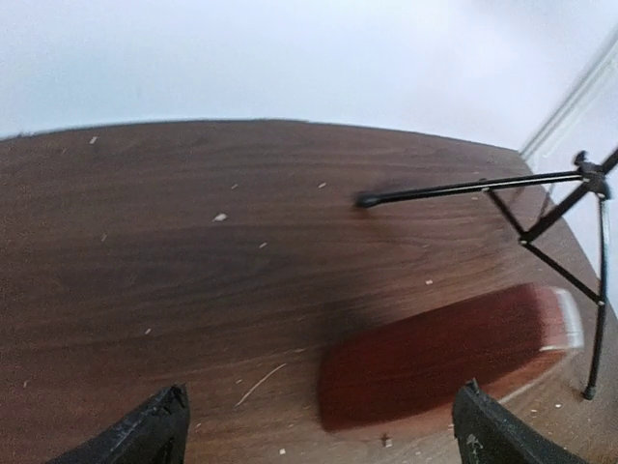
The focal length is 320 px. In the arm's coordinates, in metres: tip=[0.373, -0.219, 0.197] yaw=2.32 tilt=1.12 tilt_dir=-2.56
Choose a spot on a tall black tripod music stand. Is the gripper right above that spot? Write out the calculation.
Tall black tripod music stand: pixel (591, 173)
Where the gripper would land: (254, 435)
Error right in the image ≈ 0.356 m
Error up in the image ≈ 0.242 m
Image right, in the arm's axes = (cos(yaw), sin(yaw)) = (cos(2.32), sin(2.32)) = (-0.681, 0.732)
Image up, in the arm's axes = (-sin(yaw), cos(yaw)) = (-0.732, -0.681)
Move = error right × image right + error up × image up = 0.356 × (-0.681, 0.732) + 0.242 × (-0.732, -0.681) = (-0.420, 0.096) m
Goal = tip + move = (0.373, -0.219) + (-0.420, 0.096) = (-0.047, -0.123) m
Distance to move = √((-0.420)² + 0.096²) = 0.431 m
Lined up (within 0.02 m)? 0.431 ≥ 0.02, so no
